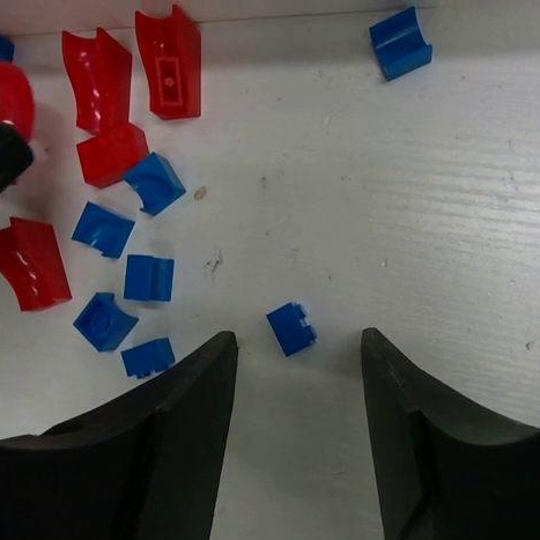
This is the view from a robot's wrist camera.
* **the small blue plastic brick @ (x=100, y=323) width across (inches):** 0.7
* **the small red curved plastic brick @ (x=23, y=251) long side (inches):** 1.4
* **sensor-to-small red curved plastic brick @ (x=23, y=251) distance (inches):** 6.6
